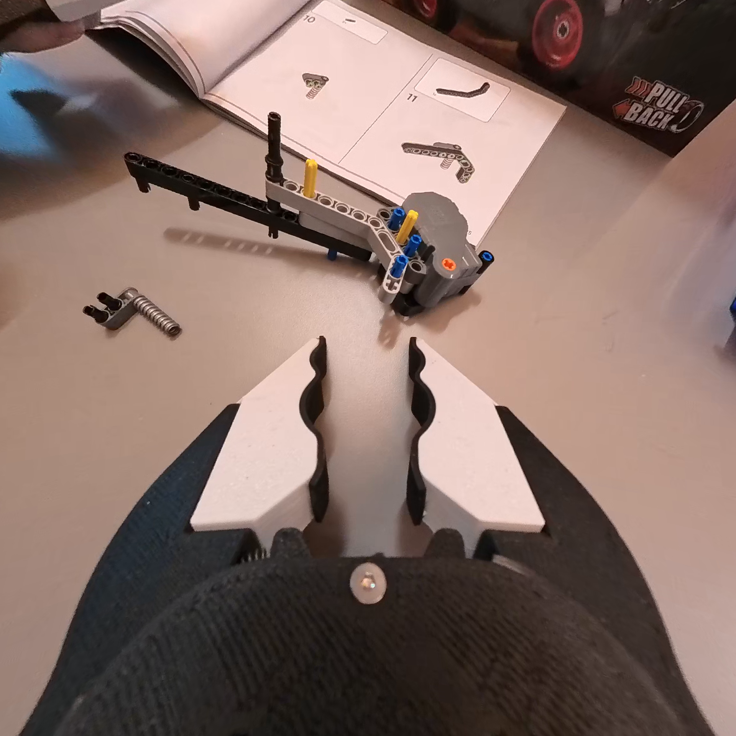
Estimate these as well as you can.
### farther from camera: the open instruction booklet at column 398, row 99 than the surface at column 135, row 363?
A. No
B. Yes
B

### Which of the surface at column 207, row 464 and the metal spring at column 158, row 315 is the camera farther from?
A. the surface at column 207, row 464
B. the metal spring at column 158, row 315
B

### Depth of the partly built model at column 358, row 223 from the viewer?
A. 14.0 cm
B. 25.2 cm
A

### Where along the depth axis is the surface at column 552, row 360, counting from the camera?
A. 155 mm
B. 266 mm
A

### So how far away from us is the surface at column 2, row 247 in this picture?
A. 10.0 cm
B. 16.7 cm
B

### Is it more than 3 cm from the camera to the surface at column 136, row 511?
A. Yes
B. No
A

